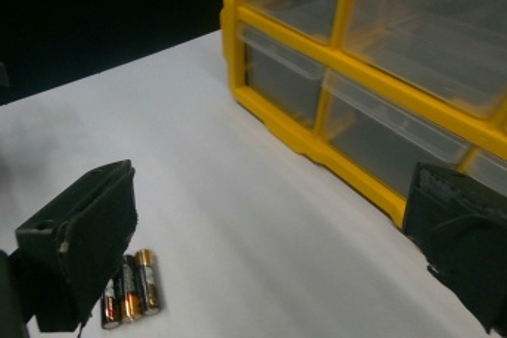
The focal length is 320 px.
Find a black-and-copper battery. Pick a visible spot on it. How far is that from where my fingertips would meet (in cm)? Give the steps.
Where the fingertips would meet: pixel (262, 179), depth ≈ 11.2 cm
Black-and-copper battery: pixel (145, 257), depth ≈ 25.4 cm
Forward = object depth − fingertip depth = 25.4 − 11.2 = 14.2 cm
Right of the fingertips ≈ -8.2 cm
Down from the fingertips ≈ 7.1 cm
Straight-line distance = √(forward² + right² + down²) = √(14.2² + (-8.2)² + 7.1²) = 17.9 cm
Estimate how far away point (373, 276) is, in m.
0.250
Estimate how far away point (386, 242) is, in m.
0.270
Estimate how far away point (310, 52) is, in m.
0.270
